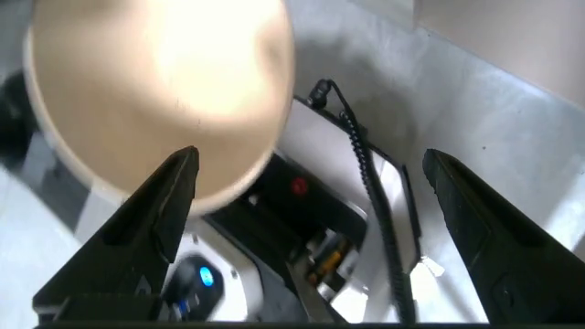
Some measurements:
So how far away from us is point 340,60 in this picture? Round it. Tell me briefly. Around 70 cm.
How far is point 536,140 from me, looking through this camera? Round it. Tell me briefly. 58 cm or so.
Please determine how far apart point 507,24 and point 490,17 are. Round it. Answer in a sentence. I'd say 3 cm.
camera to point 533,61 distance pls
Round it. Tell me briefly. 48 cm, roughly.
Give an estimate of the distance between point 540,40 and point 533,61. Round it. Answer in a sentence. My estimate is 3 cm.
point 507,24 further than 70 cm from cam No
Let me check the distance from point 536,140 to point 340,60. Round it. Tell me briefly. 43 cm or so.
